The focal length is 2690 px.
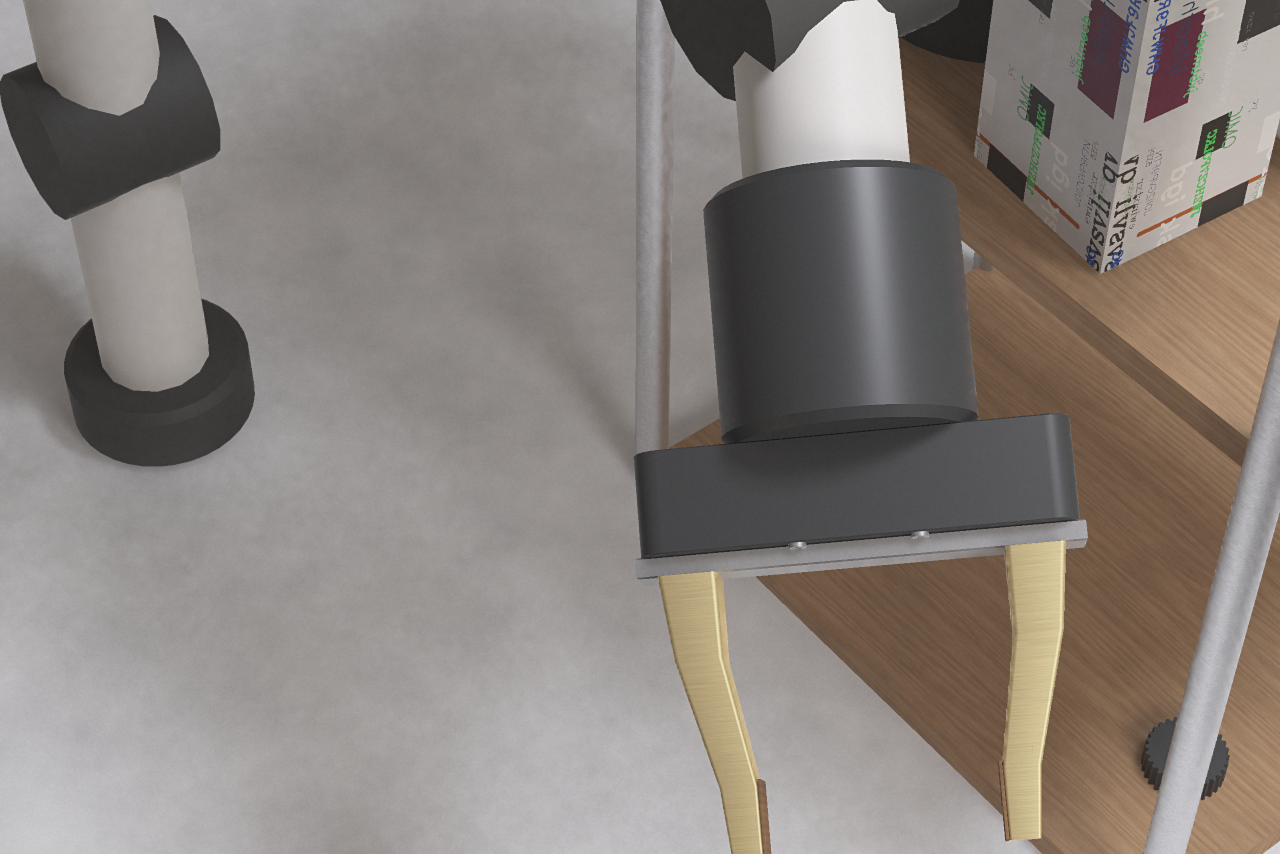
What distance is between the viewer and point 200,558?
1.18 meters

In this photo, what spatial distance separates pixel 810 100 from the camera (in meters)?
0.75

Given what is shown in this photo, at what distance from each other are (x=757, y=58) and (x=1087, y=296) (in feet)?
0.57

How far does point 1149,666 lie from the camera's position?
3.688 ft

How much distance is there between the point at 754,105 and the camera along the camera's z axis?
0.76 metres

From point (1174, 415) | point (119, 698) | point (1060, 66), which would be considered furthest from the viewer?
point (1174, 415)

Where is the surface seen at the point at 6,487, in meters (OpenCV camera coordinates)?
(-0.284, 0.027, 1.206)

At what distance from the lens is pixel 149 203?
111.9cm

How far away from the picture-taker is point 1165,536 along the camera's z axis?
1.17m

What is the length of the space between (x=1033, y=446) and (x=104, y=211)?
1.673 feet

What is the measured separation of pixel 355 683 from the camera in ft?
3.72

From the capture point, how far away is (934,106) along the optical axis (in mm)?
943

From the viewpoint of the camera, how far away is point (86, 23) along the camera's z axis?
1045mm

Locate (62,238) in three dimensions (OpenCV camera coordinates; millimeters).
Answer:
(-282, -92, 1314)

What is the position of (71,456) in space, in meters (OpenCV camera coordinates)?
(-0.258, 0.013, 1.219)

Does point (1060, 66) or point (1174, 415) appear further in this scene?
point (1174, 415)

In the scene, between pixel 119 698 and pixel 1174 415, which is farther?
pixel 1174 415

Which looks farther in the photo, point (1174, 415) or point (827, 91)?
point (1174, 415)

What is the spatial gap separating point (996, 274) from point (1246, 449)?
0.45 m

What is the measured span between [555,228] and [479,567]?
216mm

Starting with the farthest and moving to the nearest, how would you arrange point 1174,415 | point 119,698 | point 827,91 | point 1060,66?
point 1174,415 > point 119,698 > point 1060,66 > point 827,91

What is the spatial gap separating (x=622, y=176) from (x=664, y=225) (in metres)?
0.26

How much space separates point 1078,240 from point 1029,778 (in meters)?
0.23
